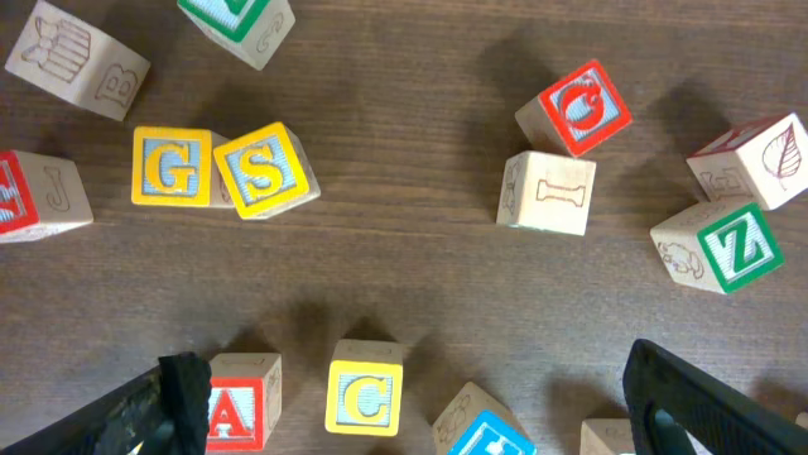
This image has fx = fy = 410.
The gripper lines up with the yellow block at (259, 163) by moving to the left.
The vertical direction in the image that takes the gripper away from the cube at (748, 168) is down.
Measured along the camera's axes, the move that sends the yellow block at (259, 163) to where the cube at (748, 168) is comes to 20.2 cm to the right, 0.1 cm down and 0.8 cm forward.
